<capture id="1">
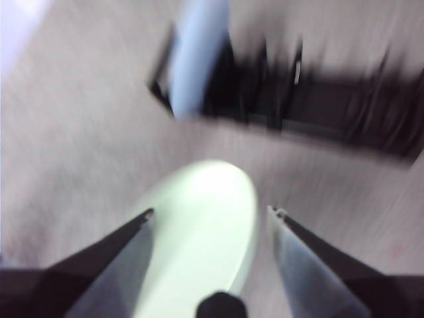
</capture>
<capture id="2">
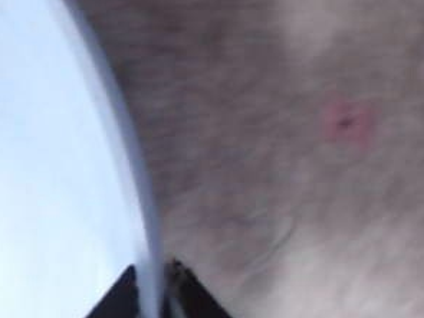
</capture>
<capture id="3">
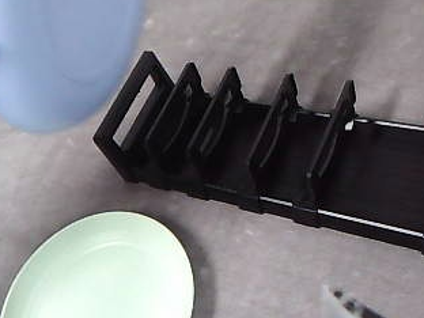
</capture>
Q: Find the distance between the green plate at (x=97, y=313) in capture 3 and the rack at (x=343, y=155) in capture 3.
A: About 27.6 centimeters, straight-line.
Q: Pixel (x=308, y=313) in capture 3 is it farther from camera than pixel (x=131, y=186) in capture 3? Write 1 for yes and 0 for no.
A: 0
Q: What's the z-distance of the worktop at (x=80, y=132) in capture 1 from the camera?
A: Approximately 61.6 centimeters.
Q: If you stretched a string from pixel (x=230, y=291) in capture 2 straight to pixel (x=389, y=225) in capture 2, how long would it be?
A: Just about 4.0 centimeters.
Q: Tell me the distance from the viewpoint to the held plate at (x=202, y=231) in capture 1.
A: Maybe 29.4 centimeters.
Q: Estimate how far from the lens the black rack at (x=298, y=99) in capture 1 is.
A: About 47.4 centimeters.
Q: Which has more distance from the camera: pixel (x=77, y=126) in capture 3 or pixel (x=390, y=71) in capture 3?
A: Pixel (x=77, y=126) in capture 3 is further.
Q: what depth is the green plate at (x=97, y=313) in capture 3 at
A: Looks like 57.3 centimeters.
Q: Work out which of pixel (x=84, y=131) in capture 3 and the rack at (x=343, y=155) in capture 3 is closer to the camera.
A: The rack at (x=343, y=155) in capture 3, it seems.
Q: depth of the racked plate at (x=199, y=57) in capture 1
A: It's about 36.8 centimeters away.
